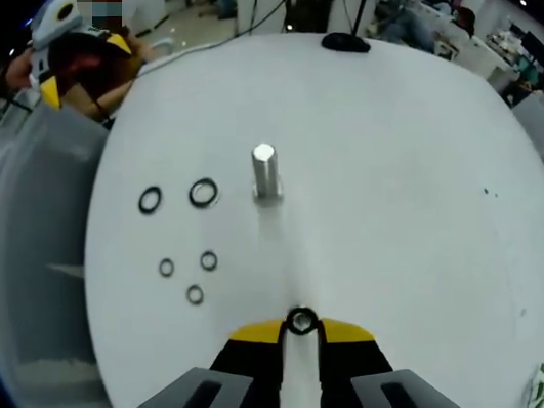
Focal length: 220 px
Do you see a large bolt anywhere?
yes
